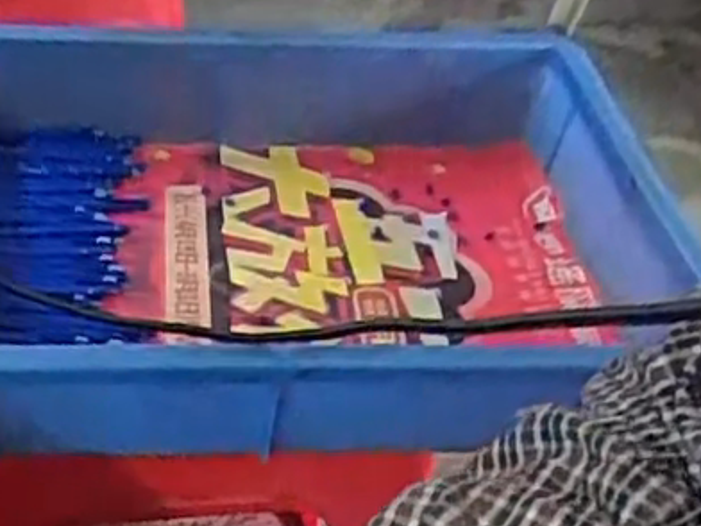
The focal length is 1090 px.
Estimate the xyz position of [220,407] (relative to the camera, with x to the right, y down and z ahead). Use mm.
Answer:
(-56, 62, 465)

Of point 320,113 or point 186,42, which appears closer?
point 186,42

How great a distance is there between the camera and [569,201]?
65.4 centimetres

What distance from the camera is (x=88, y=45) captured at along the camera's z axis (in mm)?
647

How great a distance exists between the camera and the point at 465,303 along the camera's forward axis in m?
0.618

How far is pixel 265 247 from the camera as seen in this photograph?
0.635m

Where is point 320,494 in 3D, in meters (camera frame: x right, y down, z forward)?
(-0.016, 0.125, 0.578)

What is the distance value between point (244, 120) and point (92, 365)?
1.034 feet

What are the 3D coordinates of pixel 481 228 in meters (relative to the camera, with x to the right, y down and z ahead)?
(0.077, -0.019, 0.676)

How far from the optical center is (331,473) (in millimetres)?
565

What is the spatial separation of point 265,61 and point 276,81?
0.056ft

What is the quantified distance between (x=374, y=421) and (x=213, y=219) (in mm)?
212

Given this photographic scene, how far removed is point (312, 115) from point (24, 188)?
203mm

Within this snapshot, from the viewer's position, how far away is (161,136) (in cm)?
70.7

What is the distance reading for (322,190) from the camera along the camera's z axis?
68.6 centimetres

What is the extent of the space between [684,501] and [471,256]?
36.8cm

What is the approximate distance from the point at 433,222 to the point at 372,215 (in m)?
0.037

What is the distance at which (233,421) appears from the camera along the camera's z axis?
1.556 feet

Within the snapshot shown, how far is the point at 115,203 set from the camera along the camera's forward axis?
63.6 centimetres
